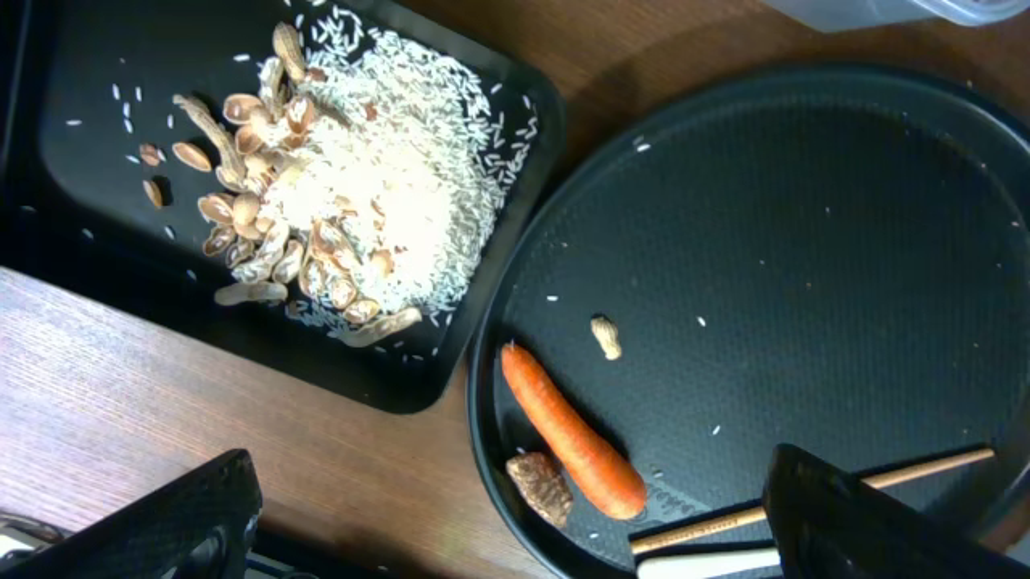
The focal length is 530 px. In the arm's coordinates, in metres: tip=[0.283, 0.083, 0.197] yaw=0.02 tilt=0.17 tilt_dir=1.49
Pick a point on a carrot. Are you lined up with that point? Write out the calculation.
Carrot: at (573, 435)
Going straight down, the gripper lands at: (511, 252)
Offset right in the picture ≈ 0.038 m
Offset up in the picture ≈ -0.109 m
Picture right, in the arm's axes = (cos(yaw), sin(yaw)) = (cos(0.02), sin(0.02)) = (1.000, 0.020)
Picture up, in the arm's axes = (-sin(yaw), cos(yaw)) = (-0.020, 1.000)
Move = offset right × picture right + offset up × picture up = 0.038 × (1.000, 0.020) + (-0.109) × (-0.020, 1.000) = (0.040, -0.108) m
Target = tip + move = (0.283, 0.083) + (0.040, -0.108) = (0.323, -0.025) m
Length of the move = √(0.040² + (-0.108)²) = 0.115 m
Lined up (within 0.02 m)? 0.115 ≥ 0.02, so no
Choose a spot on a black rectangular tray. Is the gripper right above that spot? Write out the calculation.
Black rectangular tray: at (97, 97)
Going straight down, the gripper lands at: (511, 252)
Offset right in the picture ≈ -0.210 m
Offset up in the picture ≈ 0.077 m
Picture right, in the arm's axes = (cos(yaw), sin(yaw)) = (cos(0.02), sin(0.02)) = (1.000, 0.020)
Picture up, in the arm's axes = (-sin(yaw), cos(yaw)) = (-0.020, 1.000)
Move = offset right × picture right + offset up × picture up = -0.210 × (1.000, 0.020) + 0.077 × (-0.020, 1.000) = (-0.212, 0.073) m
Target = tip + move = (0.283, 0.083) + (-0.212, 0.073) = (0.071, 0.156) m
Length of the move = √((-0.212)² + 0.073²) = 0.224 m
Lined up (within 0.02 m)? 0.224 ≥ 0.02, so no
